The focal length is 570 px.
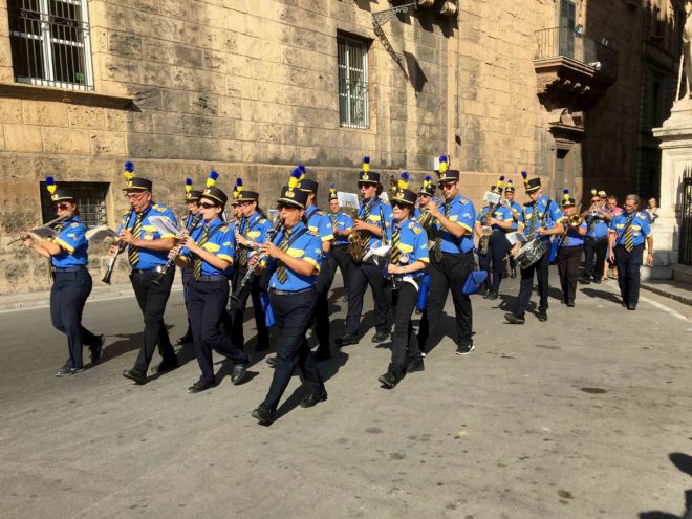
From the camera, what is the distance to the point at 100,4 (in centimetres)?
1150

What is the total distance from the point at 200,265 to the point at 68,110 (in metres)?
7.90

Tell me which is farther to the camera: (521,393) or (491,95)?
(491,95)

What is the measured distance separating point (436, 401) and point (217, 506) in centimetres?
230

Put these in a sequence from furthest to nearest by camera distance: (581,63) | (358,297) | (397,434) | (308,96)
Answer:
(581,63) → (308,96) → (358,297) → (397,434)

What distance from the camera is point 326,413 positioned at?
4840 millimetres

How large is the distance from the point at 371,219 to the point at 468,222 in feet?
4.87

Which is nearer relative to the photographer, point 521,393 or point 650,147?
point 521,393

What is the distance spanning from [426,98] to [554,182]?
954 centimetres

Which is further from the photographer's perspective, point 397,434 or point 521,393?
point 521,393

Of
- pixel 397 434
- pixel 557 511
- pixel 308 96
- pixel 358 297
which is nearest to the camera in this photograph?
pixel 557 511

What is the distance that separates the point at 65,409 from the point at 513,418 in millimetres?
3862

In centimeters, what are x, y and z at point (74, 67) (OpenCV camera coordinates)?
(-558, -395, 1181)

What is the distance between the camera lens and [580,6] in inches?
1031

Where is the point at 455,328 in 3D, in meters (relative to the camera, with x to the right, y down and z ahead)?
(1.52, 0.96, 7.98)

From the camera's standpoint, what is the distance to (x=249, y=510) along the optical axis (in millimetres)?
3324

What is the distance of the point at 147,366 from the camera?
5781mm

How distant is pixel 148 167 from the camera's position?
488 inches

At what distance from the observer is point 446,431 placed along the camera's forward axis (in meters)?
4.36

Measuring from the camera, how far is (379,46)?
1752cm

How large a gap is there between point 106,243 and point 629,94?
94.4 ft

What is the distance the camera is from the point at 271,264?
18.3 feet

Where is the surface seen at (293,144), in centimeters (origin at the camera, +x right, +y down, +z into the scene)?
(-142, -308, 1532)
